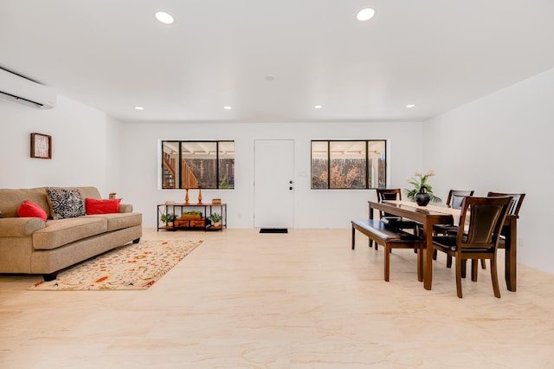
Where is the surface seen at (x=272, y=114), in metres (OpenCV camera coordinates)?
(-0.09, -1.38, 5.01)

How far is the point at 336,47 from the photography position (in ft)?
8.11

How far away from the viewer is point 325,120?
17.9ft

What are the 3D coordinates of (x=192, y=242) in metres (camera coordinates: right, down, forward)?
(-1.46, 0.99, 4.38)

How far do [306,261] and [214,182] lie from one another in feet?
10.7

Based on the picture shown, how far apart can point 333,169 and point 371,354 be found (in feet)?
14.9

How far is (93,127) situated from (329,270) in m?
4.88

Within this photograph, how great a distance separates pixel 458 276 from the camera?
2279mm

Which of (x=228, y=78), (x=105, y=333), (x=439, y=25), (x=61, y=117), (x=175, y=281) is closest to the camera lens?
(x=105, y=333)

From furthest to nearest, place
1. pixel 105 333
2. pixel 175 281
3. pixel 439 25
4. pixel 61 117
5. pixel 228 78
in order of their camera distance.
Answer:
1. pixel 61 117
2. pixel 228 78
3. pixel 175 281
4. pixel 439 25
5. pixel 105 333

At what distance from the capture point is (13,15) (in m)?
2.01

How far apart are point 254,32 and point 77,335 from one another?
268cm

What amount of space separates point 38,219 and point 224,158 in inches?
139

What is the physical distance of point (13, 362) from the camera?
146cm

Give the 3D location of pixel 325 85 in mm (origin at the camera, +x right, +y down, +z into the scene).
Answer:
(664, -1346, 3441)

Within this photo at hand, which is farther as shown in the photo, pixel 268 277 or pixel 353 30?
pixel 268 277

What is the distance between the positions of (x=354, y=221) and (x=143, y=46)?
136 inches

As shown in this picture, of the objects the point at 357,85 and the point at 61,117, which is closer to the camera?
the point at 357,85

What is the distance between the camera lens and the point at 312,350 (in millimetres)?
1582

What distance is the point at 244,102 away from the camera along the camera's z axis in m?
4.21

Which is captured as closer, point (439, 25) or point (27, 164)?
point (439, 25)

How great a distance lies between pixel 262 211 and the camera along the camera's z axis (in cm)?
575

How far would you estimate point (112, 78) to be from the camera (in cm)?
326
